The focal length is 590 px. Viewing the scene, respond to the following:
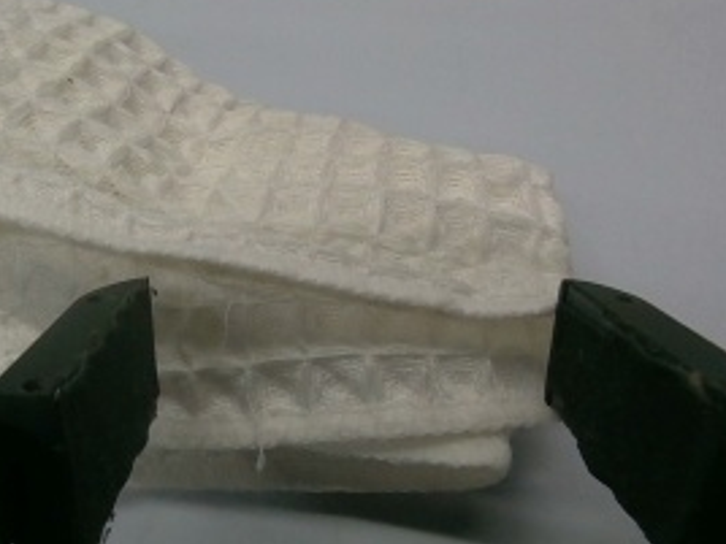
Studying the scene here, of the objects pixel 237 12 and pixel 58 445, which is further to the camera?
pixel 237 12

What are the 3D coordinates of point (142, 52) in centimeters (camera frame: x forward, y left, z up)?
(14.3, 5.5, 5.5)

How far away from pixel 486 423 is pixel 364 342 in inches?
1.03

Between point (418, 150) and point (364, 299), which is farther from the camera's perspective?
point (418, 150)

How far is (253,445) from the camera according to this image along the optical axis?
0.109 metres

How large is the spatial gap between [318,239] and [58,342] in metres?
0.054

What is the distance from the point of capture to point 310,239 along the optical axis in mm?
110

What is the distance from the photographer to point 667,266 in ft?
0.503

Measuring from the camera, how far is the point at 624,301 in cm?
9.0

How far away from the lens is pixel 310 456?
11.1cm

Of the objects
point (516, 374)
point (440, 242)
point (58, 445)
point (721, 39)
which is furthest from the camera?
point (721, 39)

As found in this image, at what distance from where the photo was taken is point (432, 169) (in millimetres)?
134

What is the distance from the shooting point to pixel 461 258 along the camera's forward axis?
0.406ft

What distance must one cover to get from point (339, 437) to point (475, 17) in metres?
0.175

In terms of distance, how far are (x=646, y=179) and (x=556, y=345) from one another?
0.320ft

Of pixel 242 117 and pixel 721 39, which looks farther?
pixel 721 39

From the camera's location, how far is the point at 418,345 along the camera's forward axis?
4.43 inches

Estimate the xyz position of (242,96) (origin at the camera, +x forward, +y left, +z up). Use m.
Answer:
(0.196, 0.041, 0.059)

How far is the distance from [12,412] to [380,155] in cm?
9.7

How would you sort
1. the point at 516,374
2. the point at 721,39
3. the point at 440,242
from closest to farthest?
the point at 516,374, the point at 440,242, the point at 721,39

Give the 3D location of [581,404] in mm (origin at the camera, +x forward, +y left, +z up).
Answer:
(89, -32, -19)

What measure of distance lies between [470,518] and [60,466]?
8.2 centimetres

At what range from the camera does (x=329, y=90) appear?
197mm
